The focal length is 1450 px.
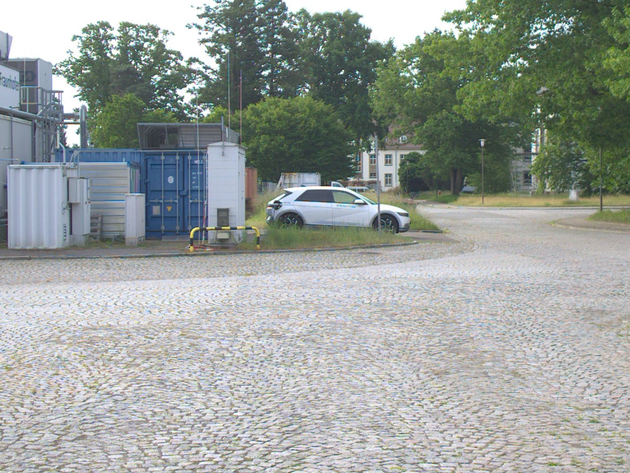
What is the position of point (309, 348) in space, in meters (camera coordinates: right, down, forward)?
(-0.05, 1.11, 14.54)

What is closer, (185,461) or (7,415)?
(185,461)

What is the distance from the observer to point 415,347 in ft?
48.7

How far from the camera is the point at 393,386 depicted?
38.9 feet

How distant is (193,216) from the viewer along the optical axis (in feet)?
136

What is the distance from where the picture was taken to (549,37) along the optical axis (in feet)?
190

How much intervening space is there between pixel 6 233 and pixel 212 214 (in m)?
6.40

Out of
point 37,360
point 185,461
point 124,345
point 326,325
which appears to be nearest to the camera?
point 185,461

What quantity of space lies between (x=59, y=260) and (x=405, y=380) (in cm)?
2207

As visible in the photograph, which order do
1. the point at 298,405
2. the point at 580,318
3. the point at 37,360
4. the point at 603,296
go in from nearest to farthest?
the point at 298,405 → the point at 37,360 → the point at 580,318 → the point at 603,296

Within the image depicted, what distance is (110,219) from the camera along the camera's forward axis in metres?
39.0

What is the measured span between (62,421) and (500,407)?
126 inches

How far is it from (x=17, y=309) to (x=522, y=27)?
40.8 meters

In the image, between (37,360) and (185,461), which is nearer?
(185,461)

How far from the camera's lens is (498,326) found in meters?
17.5

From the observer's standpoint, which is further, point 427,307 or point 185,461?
point 427,307

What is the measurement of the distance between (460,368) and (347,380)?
1.50 metres

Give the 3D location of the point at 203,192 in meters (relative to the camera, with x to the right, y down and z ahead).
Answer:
(-3.19, -1.26, 41.35)

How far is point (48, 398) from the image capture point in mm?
10725

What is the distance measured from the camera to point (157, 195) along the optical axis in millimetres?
38097

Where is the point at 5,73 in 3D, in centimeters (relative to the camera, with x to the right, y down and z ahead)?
(-826, -432, 3864)

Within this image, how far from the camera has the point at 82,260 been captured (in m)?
33.3

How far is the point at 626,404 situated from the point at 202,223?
30743 millimetres
